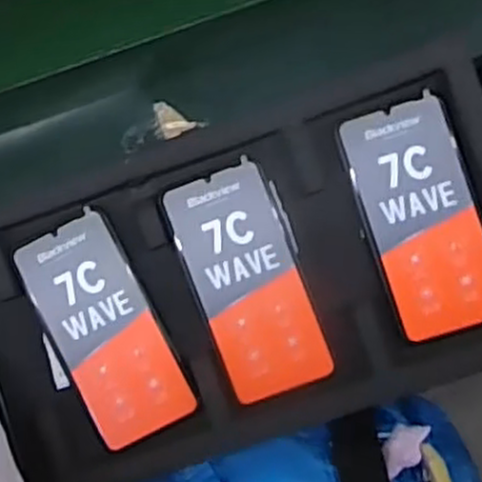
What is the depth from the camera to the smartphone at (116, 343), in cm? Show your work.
Edge pixels: (56, 230), (159, 430)
Actual span across the view ≈ 15.9 cm
Span in the image = √((159 - 56)² + (430 - 230)²) = 225 px
Focal length ≈ 760 px
Depth = focal length · actual span / span in the image = 760 · 15.9 / 225 = 53.7 cm
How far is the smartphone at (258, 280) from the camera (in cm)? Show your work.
Edge pixels: (210, 175), (294, 388)
Actual span across the view ≈ 15.9 cm
Span in the image = √((294 - 210)² + (388 - 175)²) = 229 px
Depth = focal length · actual span / span in the image = 760 · 15.9 / 229 = 52.8 cm
